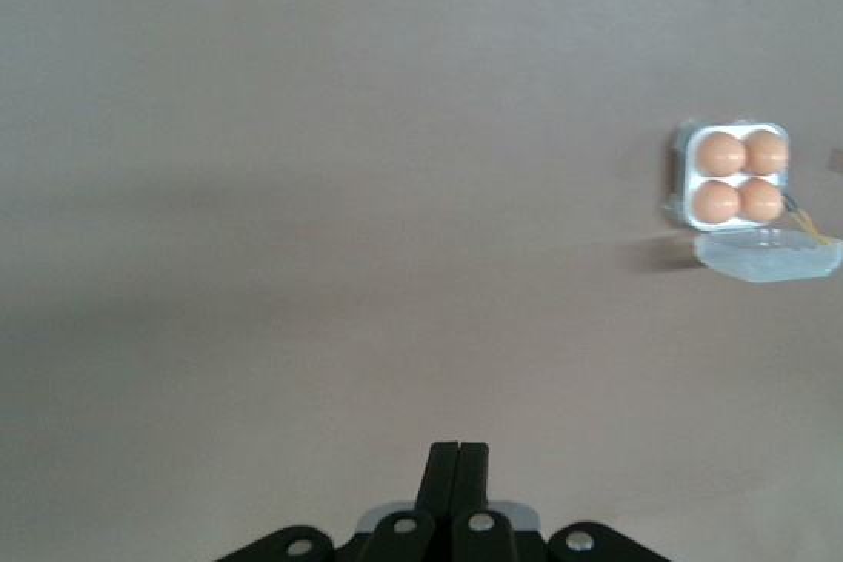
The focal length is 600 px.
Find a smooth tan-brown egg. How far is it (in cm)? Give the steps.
Position in the image: (766, 153)
Edge pixels: (766, 131), (766, 174)
Size in the image = 174 - 131 = 43 px
True size ≈ 4.0 cm
Distance from the camera = focal length × true size / size in the image = 600 × 4.0 / 43 = 55.8 cm
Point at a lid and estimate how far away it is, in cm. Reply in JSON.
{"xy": [757, 256], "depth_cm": 51.0}
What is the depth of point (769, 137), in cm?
55.4
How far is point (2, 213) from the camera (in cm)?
46.8
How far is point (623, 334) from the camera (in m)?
0.624
